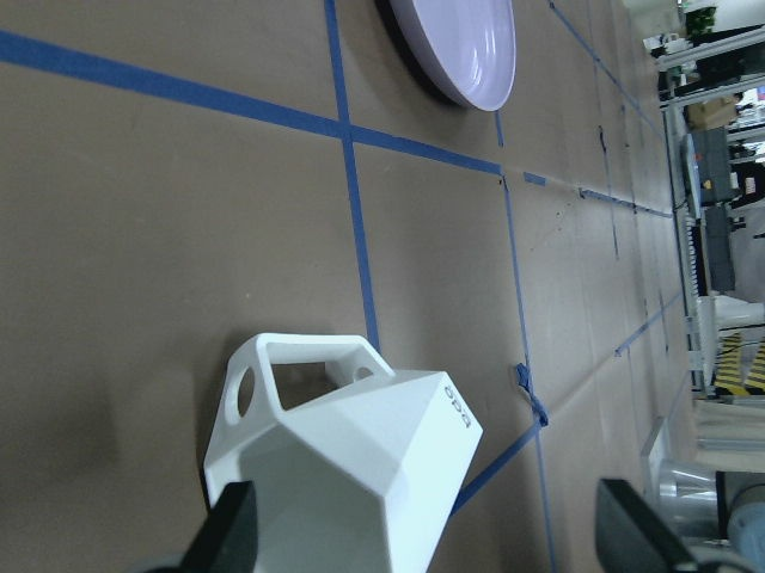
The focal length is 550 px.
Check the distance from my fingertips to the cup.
0.031 m
